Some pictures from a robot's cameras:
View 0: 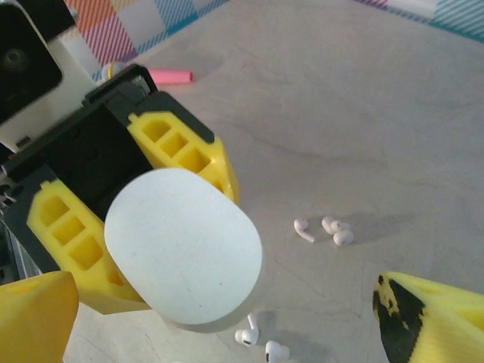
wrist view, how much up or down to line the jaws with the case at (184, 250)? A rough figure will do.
Approximately 10 mm up.
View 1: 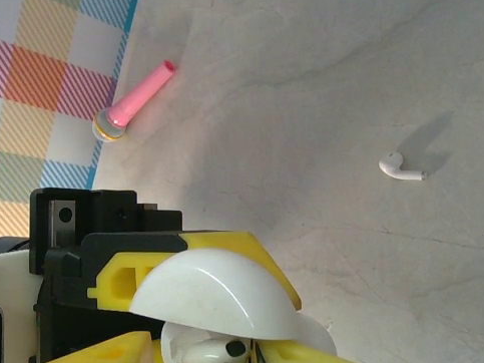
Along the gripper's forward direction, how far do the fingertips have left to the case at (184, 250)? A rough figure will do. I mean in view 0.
5 mm or so.
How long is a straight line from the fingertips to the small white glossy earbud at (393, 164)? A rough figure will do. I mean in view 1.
It measures 247 mm.
